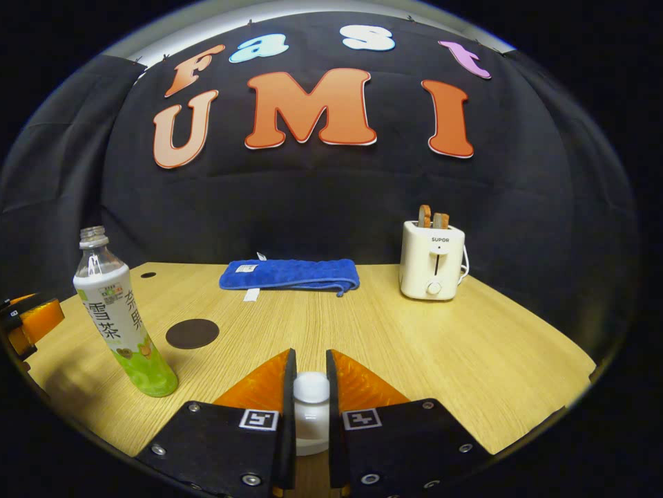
Prompt: Which is farther out, the spot at 483,265 or the spot at 175,361?
Response: The spot at 483,265, I'd say.

Prompt: What depth would a depth sensor at the camera report for the spot at 447,331? Answer in cm.
Response: The spot at 447,331 sits about 36.7 cm away.

Prompt: From where this photo was taken, how far away is the spot at 124,238? Answer in cm.
Response: 66.1 cm.

Prompt: Find which of the spot at 257,144 and the spot at 420,315 lies farther from the camera.
Response: The spot at 257,144 is further away.

Prompt: Give me the depth of the spot at 201,284. Answer in cm.
Response: Its depth is about 57.1 cm.

Prompt: Straight-line distance, the spot at 201,284 to the spot at 420,315? Answer in cm.
Response: Estimated: 59.6 cm.

Prompt: Judging from the image, how far is the spot at 447,331 from the spot at 175,361? Answer in cm.
Response: Close to 48.1 cm.

